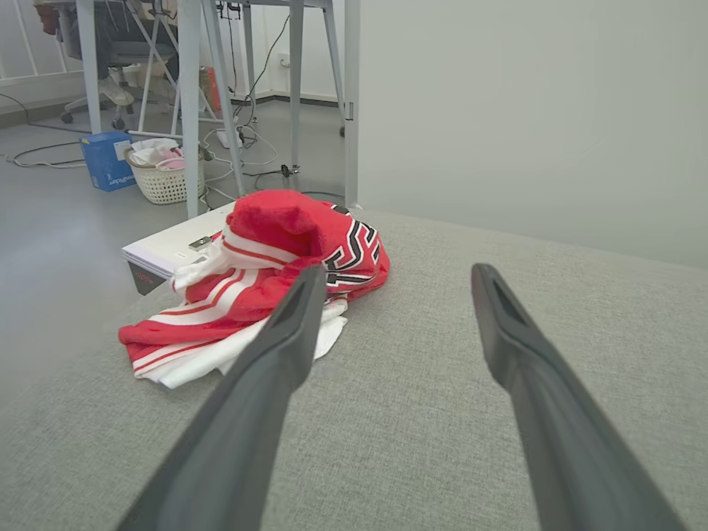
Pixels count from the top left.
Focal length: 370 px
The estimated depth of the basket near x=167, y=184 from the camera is 130.9 cm.
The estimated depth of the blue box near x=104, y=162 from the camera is 141.4 cm.
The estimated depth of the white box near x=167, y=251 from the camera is 77.1 cm.
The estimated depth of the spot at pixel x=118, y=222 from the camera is 127.5 cm.
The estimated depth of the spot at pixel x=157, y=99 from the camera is 224.8 cm.
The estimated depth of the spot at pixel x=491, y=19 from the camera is 52.2 cm.
